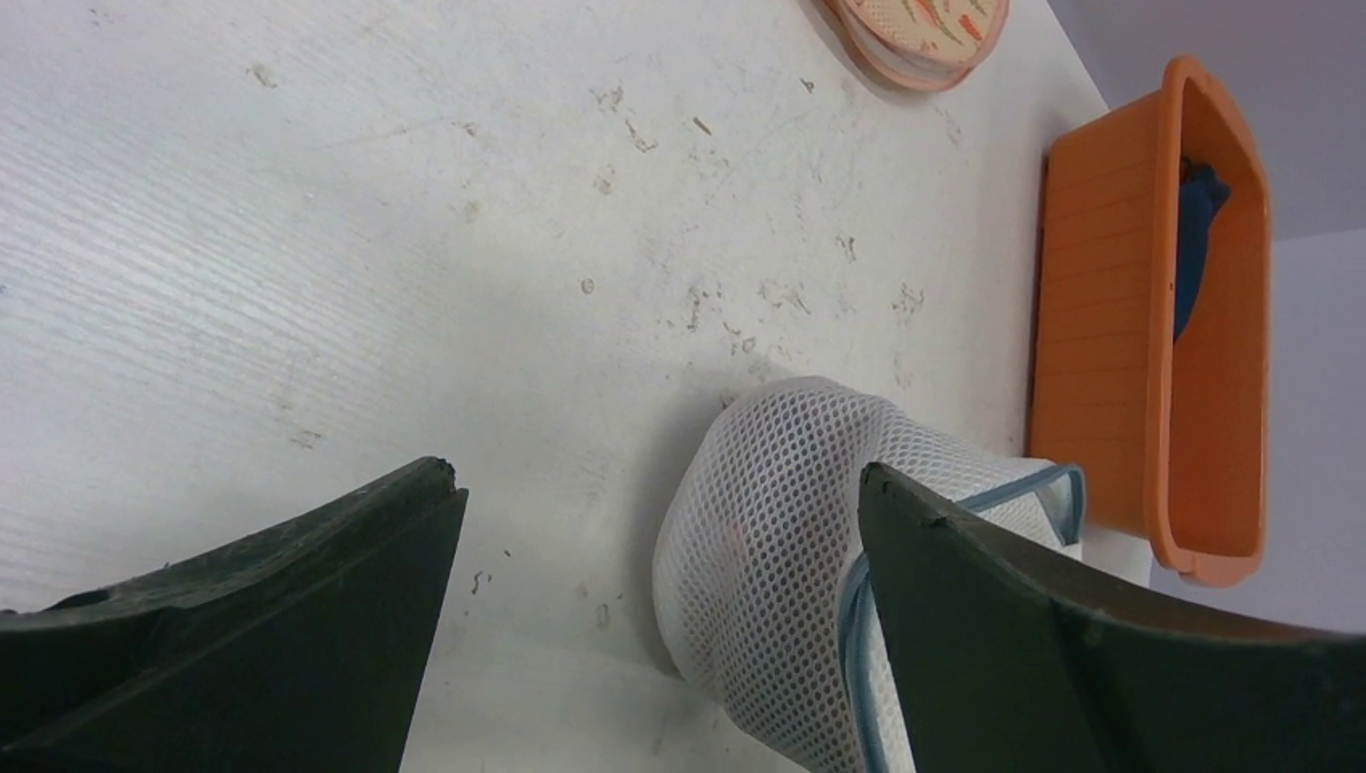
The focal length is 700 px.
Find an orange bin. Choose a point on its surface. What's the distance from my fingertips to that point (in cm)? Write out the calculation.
Where the fingertips would meet: pixel (654, 474), depth ~ 14.9 cm
Orange bin: pixel (1150, 406), depth ~ 46.4 cm
Ahead = object depth - fingertip depth = 46.4 - 14.9 = 31.5 cm
Right of the fingertips ~ 32.3 cm
Down from the fingertips ~ -0.9 cm
Total distance = sqrt(ahead**2 + right**2 + down**2) = sqrt(31.5**2 + 32.3**2 + (-0.9)**2) = 45.1 cm
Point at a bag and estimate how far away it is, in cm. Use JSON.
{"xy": [765, 604], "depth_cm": 23.9}
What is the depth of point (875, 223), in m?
0.44
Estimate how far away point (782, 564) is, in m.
0.24
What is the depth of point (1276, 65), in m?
0.61
